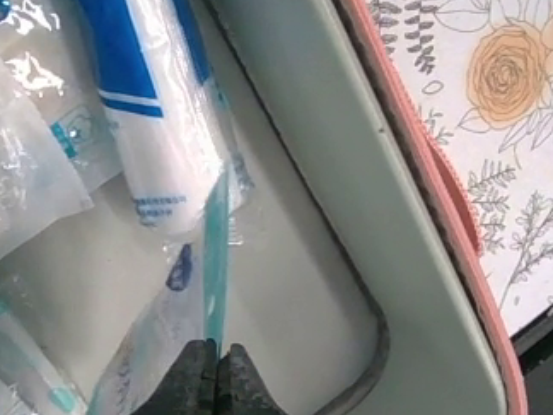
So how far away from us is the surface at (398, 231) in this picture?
Close to 0.228 metres.

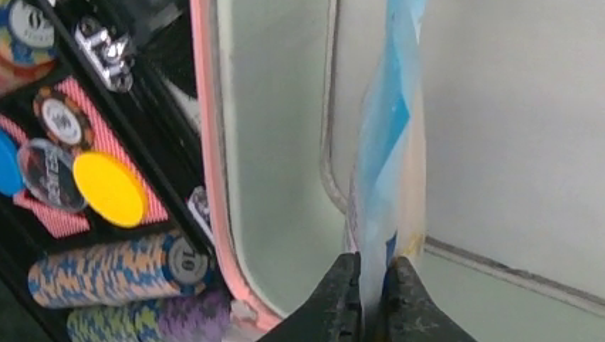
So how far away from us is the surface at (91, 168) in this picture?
Close to 0.363 metres.

